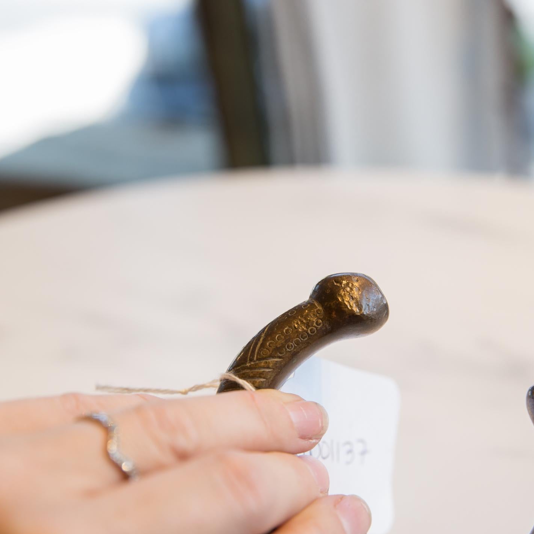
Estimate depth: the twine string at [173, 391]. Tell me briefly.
Roughly 27.0 cm from the viewpoint.

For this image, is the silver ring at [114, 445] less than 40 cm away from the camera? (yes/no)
Yes.

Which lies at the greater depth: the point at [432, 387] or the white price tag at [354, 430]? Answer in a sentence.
The point at [432, 387] is the more distant one.

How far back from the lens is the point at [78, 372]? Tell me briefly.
About 40.3 cm from the camera.

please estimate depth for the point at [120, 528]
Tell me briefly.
22.0 cm or so.

